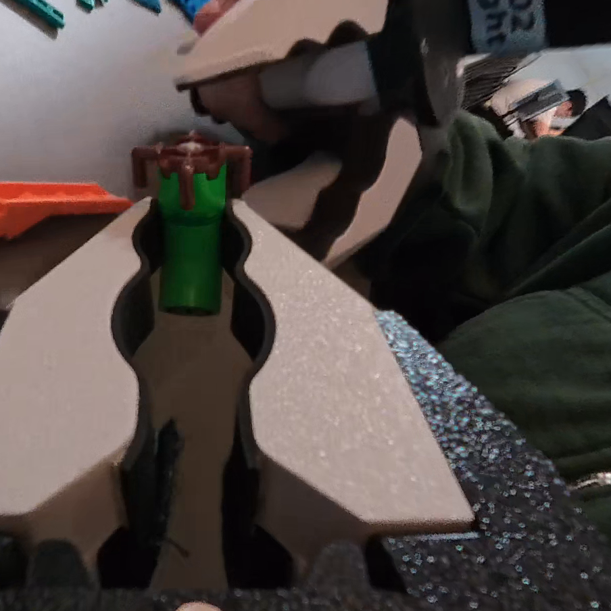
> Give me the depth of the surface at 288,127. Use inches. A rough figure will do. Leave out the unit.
10
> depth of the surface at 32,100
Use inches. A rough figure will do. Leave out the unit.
7
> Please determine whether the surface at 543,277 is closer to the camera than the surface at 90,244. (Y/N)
N.
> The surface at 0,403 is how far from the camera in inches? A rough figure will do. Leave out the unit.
3
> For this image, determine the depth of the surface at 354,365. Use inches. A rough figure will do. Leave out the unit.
3
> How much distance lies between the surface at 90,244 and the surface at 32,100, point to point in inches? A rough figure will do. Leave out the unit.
4
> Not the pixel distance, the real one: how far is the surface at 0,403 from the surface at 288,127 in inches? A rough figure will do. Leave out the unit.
8
